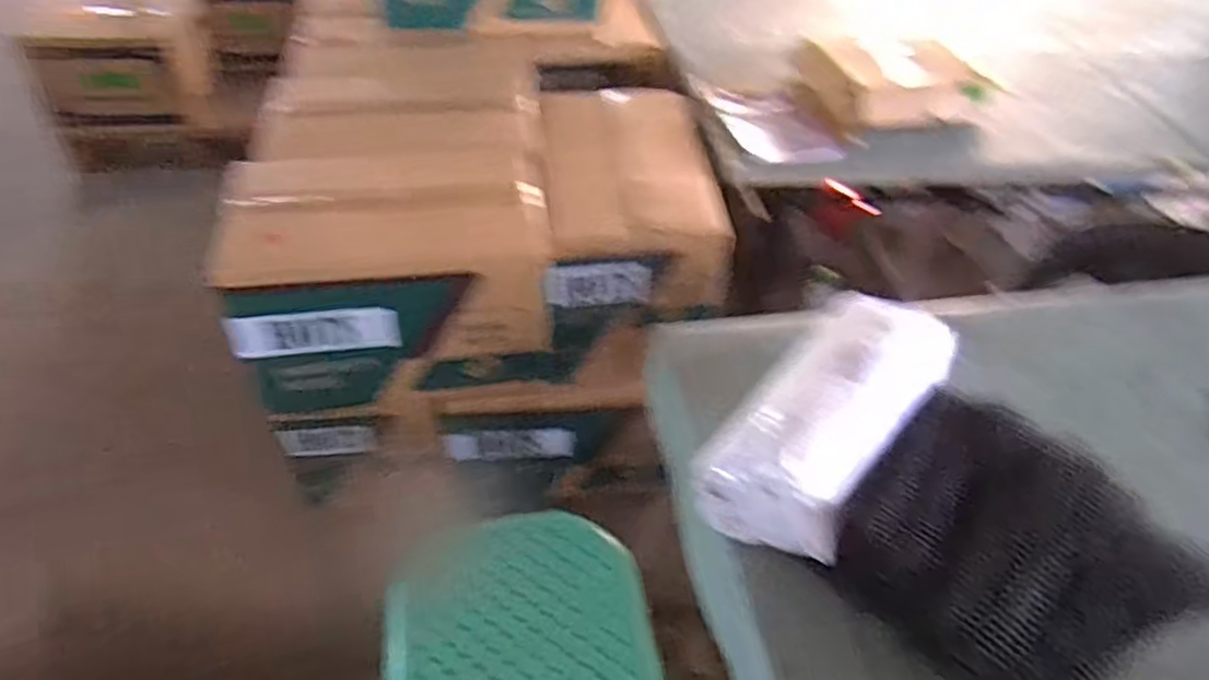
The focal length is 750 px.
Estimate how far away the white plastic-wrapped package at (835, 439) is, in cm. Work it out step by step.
Edge pixels: (891, 300), (743, 543)
Actual size ≈ 22.9 cm
Size in the image = √((891 − 743)² + (543 − 300)²) = 285 px
Depth = focal length × actual size ÷ size in the image = 750 × 22.9 ÷ 285 = 60.3 cm
